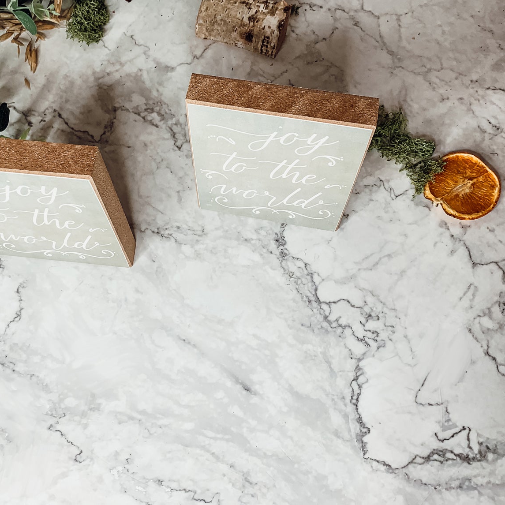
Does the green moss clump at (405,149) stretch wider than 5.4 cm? No.
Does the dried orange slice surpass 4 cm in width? Yes.
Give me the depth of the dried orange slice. The depth is 65.5 cm.
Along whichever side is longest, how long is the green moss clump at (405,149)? Looks like 6.9 cm.
